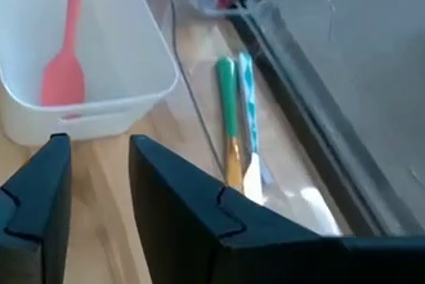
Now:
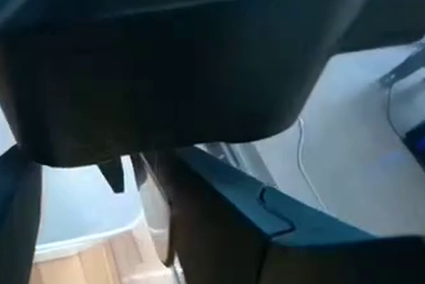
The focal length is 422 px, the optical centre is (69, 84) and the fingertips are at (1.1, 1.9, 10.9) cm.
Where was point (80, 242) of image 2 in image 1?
[126, 107]
